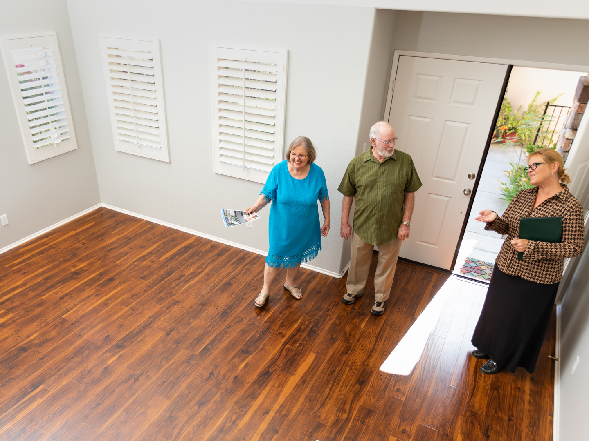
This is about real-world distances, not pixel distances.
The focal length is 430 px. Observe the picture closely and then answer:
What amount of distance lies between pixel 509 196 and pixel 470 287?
2924mm

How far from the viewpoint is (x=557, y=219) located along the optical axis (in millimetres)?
2486

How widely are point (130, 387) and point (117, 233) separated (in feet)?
7.19

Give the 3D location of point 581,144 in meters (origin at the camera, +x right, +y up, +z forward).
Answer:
(1.91, 0.51, 3.05)

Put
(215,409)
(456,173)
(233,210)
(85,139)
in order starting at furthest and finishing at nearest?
1. (85,139)
2. (456,173)
3. (233,210)
4. (215,409)

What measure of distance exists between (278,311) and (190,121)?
1.97m

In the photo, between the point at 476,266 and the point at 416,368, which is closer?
the point at 416,368

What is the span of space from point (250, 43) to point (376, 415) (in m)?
2.88

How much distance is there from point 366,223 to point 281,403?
141cm

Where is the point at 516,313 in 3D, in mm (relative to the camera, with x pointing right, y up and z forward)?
(1393, -590, 2842)

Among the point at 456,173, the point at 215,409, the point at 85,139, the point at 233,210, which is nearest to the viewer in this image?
the point at 215,409

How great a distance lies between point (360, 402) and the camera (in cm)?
276

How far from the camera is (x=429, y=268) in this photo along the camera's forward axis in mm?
4268

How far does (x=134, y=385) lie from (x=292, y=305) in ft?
4.55

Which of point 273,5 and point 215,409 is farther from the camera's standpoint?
point 273,5

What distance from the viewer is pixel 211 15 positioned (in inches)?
139

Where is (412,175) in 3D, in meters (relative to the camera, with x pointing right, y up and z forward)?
(0.83, 0.32, 3.14)

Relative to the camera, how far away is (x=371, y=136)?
9.91 ft

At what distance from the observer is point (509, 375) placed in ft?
10.1

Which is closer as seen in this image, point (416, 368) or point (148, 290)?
point (416, 368)

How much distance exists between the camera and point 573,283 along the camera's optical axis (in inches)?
138

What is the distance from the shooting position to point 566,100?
8296 millimetres

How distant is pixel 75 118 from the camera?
4427mm
